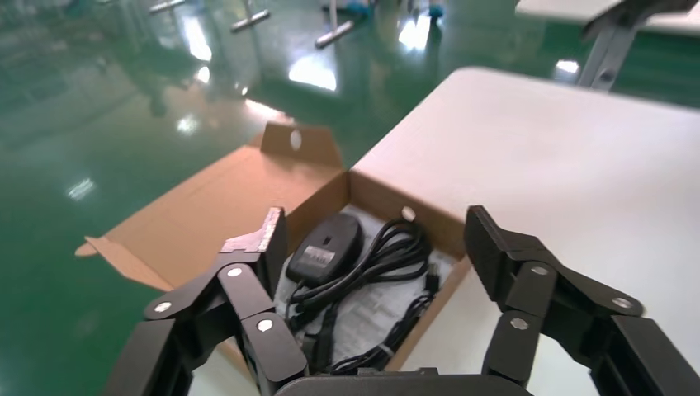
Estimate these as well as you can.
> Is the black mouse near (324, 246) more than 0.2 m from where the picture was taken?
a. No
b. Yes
b. Yes
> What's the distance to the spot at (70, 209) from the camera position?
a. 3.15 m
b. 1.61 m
b. 1.61 m
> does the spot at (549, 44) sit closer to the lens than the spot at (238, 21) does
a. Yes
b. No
a. Yes
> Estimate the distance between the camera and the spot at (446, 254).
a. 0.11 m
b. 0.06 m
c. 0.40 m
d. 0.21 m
c. 0.40 m
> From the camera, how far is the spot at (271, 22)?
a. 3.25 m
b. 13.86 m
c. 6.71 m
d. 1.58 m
a. 3.25 m
